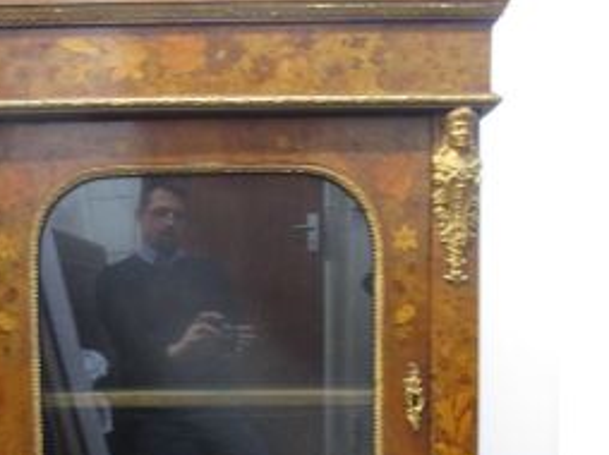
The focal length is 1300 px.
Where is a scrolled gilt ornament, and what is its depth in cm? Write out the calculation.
Position in the image: (456, 190)
Edges: (454, 281), (459, 108)
Apparent span = sqrt((459 - 454)**2 + (281 - 108)**2) = 173 px
True span ~ 22.9 cm
Distance = focal length * true span / apparent span = 1300 * 22.9 / 173 = 172.1 cm
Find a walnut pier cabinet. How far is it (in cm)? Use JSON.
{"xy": [209, 381], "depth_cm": 179.8}
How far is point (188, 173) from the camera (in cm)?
175.5
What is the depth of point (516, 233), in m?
2.114
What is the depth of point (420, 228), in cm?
174.3
